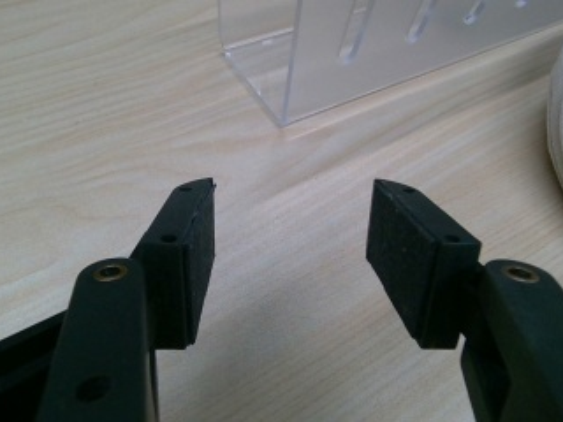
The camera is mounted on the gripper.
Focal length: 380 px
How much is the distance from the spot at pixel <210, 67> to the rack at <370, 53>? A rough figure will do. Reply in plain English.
The vector from the spot at pixel <210, 67> to the rack at <370, 53> has a length of 3 in.

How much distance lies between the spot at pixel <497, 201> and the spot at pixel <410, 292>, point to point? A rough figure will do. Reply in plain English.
The distance separating the spot at pixel <497, 201> and the spot at pixel <410, 292> is roughly 4 in.

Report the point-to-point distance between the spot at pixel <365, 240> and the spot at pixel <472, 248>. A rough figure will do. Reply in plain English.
A string stretched from the spot at pixel <365, 240> to the spot at pixel <472, 248> would measure 3 in.

